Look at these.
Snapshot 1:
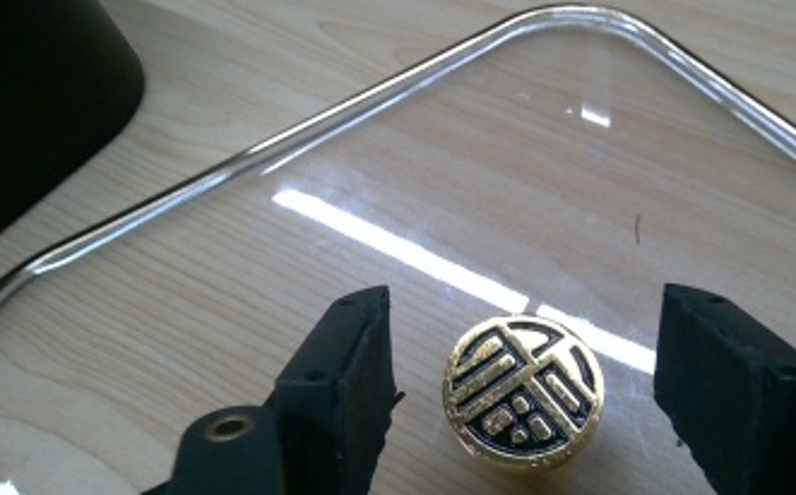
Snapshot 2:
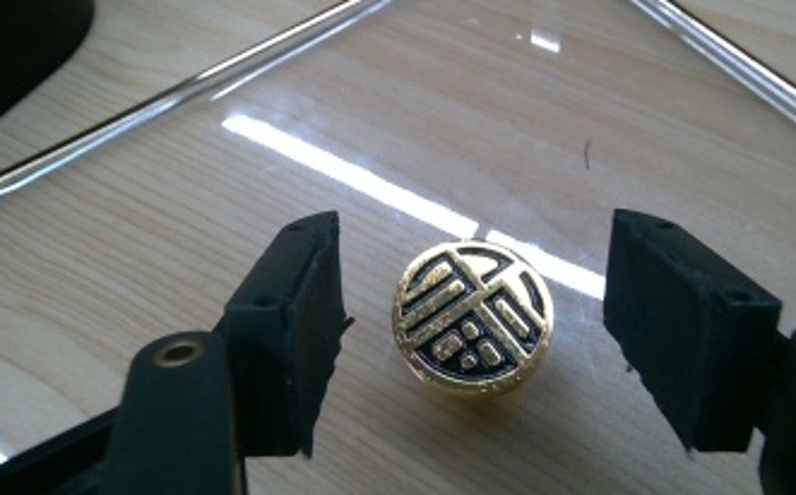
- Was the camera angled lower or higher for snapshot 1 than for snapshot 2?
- Higher.
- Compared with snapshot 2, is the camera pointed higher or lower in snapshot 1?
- Higher.
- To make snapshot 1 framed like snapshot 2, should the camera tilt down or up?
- Down.
